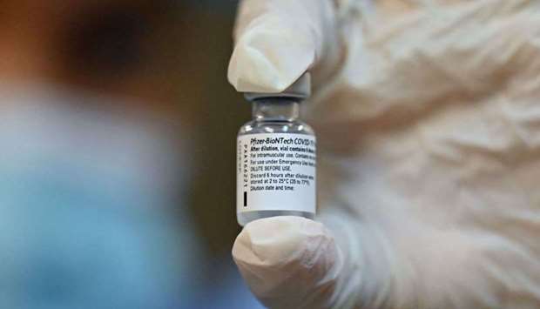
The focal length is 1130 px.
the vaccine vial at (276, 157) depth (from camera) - 23 centimeters
